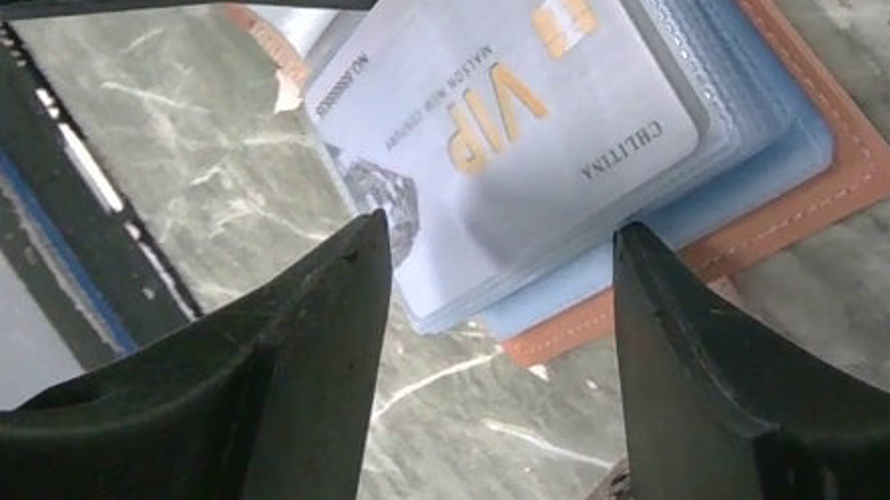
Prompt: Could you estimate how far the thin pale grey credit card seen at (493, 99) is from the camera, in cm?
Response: It's about 14.8 cm away.

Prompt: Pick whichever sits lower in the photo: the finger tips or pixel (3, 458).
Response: Pixel (3, 458) is lower in the photo.

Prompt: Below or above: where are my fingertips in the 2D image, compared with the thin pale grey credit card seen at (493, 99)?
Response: The fingertips appear below the thin pale grey credit card seen at (493, 99) in the 2D image.

